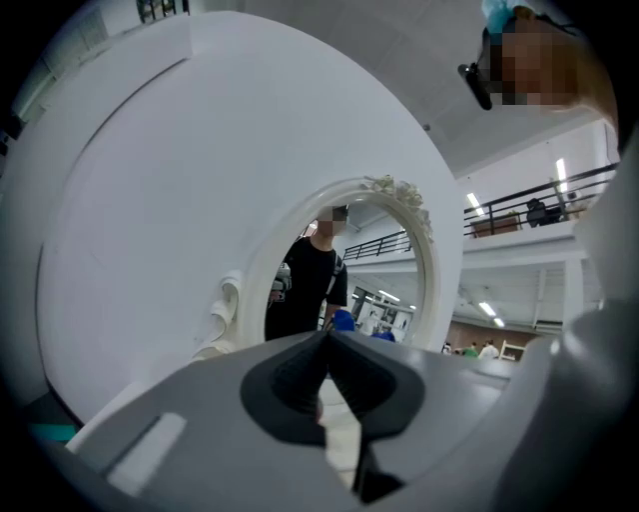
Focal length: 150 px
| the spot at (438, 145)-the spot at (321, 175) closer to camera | the spot at (321, 175) |
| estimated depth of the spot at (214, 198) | 25.5cm |
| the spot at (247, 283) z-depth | 25.2cm |
